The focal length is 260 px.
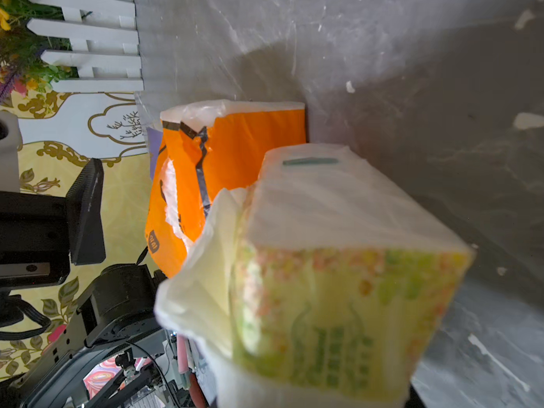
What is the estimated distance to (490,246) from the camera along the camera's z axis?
9.5 centimetres

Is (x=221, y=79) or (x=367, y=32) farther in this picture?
(x=221, y=79)

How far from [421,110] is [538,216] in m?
0.058

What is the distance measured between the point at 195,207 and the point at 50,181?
0.598 meters

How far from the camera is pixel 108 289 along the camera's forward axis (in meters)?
0.385

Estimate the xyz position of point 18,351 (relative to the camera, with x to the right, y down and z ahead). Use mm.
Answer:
(-521, 287, 648)

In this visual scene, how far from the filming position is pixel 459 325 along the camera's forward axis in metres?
0.114

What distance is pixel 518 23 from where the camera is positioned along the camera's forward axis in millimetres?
73

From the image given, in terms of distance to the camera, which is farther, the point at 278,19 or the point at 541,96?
the point at 278,19

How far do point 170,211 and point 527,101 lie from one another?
17.5cm

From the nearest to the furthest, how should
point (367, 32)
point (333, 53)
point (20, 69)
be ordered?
point (367, 32) < point (333, 53) < point (20, 69)

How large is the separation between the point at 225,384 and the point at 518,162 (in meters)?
0.112

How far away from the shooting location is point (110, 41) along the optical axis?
0.437 metres

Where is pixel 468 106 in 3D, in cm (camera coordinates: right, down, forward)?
(7.6, -3.5, 9.0)

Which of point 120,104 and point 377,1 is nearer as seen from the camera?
point 377,1

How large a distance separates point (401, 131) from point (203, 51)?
0.227m

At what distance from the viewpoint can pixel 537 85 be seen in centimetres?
7.2

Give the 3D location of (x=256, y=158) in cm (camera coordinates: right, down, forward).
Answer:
(-0.7, -2.3, 14.4)

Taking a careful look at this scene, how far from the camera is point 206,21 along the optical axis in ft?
0.819

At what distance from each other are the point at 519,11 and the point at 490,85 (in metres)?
0.021

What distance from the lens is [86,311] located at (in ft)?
1.277

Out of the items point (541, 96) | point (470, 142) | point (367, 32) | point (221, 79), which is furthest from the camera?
point (221, 79)

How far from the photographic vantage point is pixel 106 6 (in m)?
0.409
